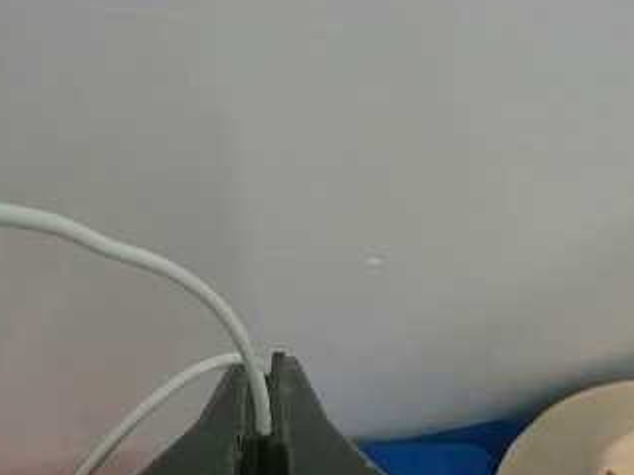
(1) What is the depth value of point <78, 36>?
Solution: 20.0cm
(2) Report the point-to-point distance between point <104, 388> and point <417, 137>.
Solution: 17.5cm
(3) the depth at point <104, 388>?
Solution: 33.5cm
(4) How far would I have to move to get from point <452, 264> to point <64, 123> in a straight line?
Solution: 18.6cm
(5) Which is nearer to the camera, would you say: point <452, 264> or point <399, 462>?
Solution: point <452, 264>
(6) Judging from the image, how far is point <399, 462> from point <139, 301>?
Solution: 22.2cm
